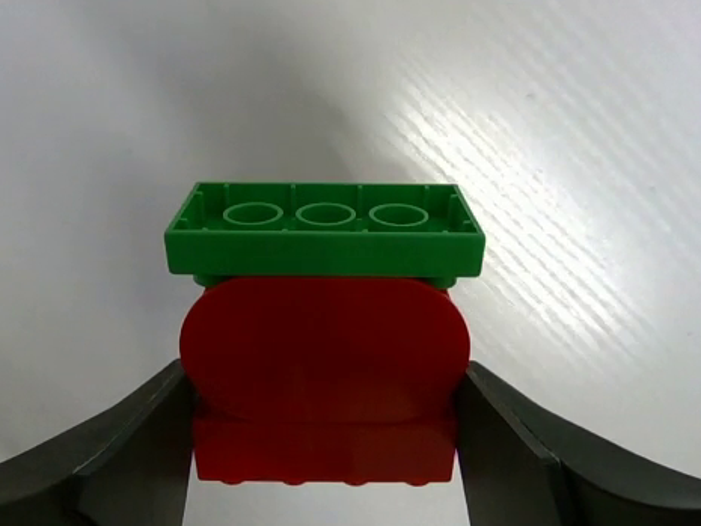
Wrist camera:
viewer distance to the spot at column 180, row 35: 7.9in
camera range to the spot at column 202, row 249: 4.6in
the spot at column 590, row 348 depth (from camera): 8.8in
the spot at column 237, row 2 range from camera: 7.8in
the spot at column 127, row 492-to-spot at column 216, row 466 depth gap: 1.9in
